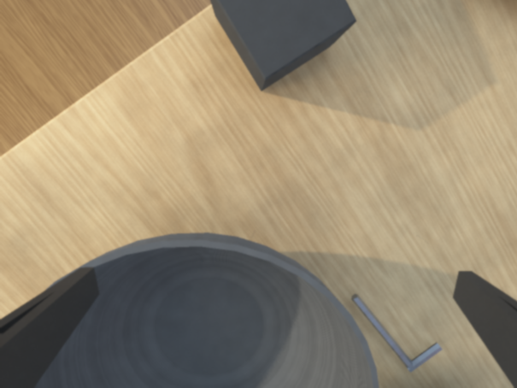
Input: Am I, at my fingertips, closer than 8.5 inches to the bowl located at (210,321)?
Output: yes
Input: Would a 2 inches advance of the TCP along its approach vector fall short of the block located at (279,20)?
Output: yes
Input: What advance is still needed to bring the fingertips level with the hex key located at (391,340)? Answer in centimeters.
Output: ~11.0 centimeters
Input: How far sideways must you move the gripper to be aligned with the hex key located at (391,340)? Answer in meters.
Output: right 0.088 meters
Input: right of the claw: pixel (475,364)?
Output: yes
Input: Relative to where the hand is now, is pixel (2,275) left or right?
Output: left
